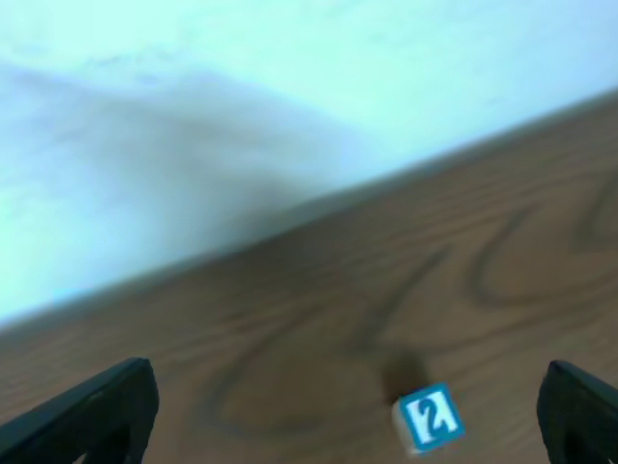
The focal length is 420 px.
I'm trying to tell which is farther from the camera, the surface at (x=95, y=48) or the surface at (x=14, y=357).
The surface at (x=14, y=357).
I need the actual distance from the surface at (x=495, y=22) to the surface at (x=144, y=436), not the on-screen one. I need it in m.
0.302m.
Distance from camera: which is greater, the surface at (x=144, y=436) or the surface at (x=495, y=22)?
The surface at (x=495, y=22).
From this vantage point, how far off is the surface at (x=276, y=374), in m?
0.276m.
